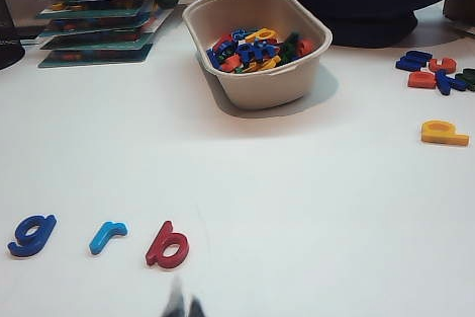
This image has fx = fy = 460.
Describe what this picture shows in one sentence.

Colourful toy letters are spread out on a white surface, with a beige tub holding more of them and some stacked packages behind.

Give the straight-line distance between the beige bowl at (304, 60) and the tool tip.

0.301m.

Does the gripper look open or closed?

It looks nearly closed, with its blurry tips close together.

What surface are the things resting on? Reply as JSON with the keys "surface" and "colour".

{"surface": "flat tabletop", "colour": "white"}

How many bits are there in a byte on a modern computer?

Eight bits

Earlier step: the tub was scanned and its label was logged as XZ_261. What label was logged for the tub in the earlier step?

XZ_261

